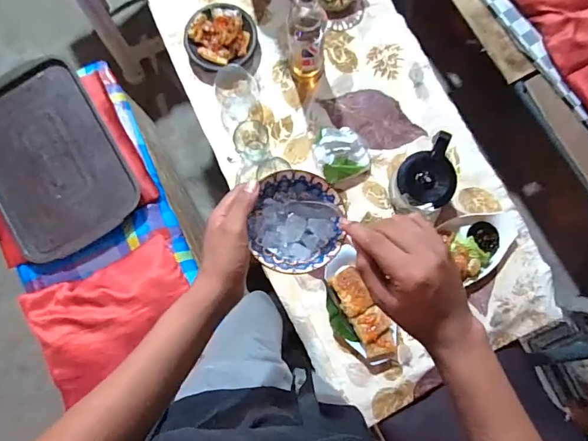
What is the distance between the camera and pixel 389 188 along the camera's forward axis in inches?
34.43

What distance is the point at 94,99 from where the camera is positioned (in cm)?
93.5

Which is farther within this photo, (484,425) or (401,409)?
(401,409)

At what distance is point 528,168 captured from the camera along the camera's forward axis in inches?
56.20

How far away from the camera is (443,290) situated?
13.22 inches

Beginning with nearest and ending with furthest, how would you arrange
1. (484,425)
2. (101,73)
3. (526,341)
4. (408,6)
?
(484,425), (101,73), (526,341), (408,6)

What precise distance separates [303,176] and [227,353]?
37.0cm

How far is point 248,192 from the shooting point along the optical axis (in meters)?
0.422

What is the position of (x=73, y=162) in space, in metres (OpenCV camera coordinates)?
(-0.497, -0.131, 0.919)

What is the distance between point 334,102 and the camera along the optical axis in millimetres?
902

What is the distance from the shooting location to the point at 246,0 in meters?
0.926

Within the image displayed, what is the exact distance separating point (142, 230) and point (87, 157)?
0.664 ft

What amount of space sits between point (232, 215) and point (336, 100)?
0.577 meters

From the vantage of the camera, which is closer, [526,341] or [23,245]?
[23,245]

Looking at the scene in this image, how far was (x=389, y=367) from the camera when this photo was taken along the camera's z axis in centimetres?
83.5

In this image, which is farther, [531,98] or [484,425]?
[531,98]

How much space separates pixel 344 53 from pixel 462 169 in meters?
0.364

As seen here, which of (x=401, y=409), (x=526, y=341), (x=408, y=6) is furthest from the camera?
(x=408, y=6)

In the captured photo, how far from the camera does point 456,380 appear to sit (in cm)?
34.8

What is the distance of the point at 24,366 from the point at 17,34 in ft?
3.766

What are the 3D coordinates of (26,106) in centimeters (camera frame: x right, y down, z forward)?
(-61.0, -26.0, 93.1)

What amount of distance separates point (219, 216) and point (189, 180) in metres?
1.055

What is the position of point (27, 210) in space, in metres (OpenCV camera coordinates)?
(-0.593, -0.023, 0.910)
